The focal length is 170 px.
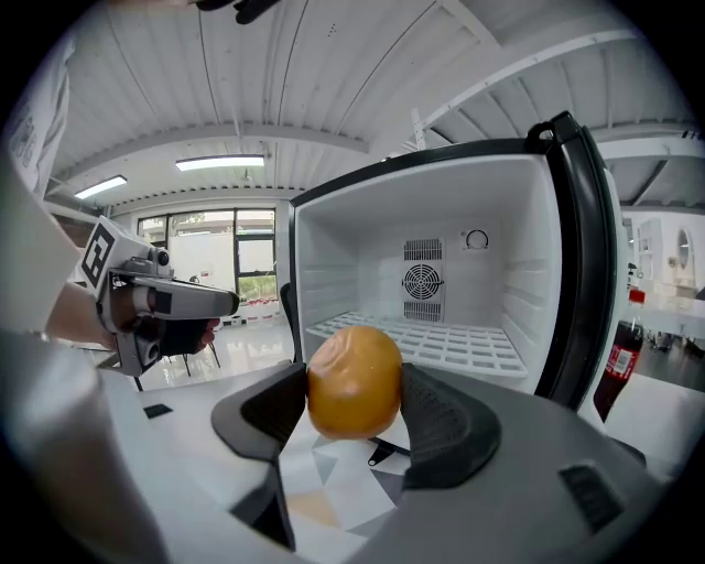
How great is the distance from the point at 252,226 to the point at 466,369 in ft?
13.395

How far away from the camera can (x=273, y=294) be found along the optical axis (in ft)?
11.111

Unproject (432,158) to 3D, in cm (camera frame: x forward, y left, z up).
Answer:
(15.7, -9.2, 14.4)

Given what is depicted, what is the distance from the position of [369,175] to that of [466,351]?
10.93 inches

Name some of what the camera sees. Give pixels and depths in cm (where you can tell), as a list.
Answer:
- orange (354,379): 8.2 cm
- cola bottle (621,354)
- fridge door (578,255)

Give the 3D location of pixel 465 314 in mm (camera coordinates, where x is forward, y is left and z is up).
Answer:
(325, -248, -73)

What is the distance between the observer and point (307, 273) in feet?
1.058

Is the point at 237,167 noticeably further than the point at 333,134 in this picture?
Yes

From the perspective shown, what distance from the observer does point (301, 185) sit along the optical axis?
317.2 centimetres

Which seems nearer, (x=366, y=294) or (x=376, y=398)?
(x=376, y=398)

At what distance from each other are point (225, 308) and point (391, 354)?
0.505 feet

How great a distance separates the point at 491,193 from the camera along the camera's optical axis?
180mm

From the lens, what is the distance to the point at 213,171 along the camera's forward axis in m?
2.099

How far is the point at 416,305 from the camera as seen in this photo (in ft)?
1.267

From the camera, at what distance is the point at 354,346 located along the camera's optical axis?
3.85 inches

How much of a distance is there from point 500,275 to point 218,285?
13.266 ft

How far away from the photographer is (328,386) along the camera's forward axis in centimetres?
8.1

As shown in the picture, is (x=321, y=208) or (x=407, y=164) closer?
(x=407, y=164)
